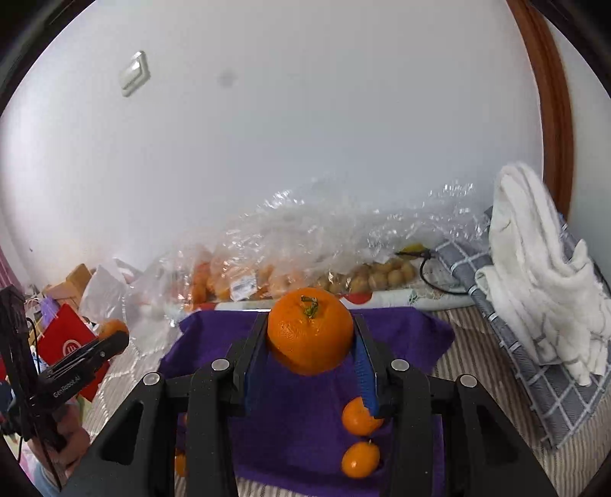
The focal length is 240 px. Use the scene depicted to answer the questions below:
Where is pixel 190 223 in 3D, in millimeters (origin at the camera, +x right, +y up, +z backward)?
(-258, 79, -456)

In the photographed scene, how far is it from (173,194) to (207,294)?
0.225 meters

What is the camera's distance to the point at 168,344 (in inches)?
13.89

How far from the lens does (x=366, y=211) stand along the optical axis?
31.0 centimetres

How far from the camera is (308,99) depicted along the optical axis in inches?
11.89

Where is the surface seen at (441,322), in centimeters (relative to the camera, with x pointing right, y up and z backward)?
(15.0, -7.1, -23.2)

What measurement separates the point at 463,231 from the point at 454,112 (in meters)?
0.220

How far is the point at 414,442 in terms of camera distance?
43 millimetres

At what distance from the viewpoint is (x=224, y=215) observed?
0.433 meters

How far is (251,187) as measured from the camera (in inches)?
15.59

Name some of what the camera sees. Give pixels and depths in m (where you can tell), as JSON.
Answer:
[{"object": "green stem", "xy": [312, 311], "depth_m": 0.102}, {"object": "red bag", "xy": [69, 344]}, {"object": "white towel", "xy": [534, 275]}]

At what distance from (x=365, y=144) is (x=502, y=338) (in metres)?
0.329

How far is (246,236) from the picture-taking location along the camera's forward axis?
40.1 centimetres

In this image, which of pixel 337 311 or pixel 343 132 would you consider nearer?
pixel 337 311

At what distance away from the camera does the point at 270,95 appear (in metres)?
0.303

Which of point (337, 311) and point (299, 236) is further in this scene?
point (299, 236)

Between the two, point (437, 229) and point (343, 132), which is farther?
point (343, 132)

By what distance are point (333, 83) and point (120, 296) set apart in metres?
0.693
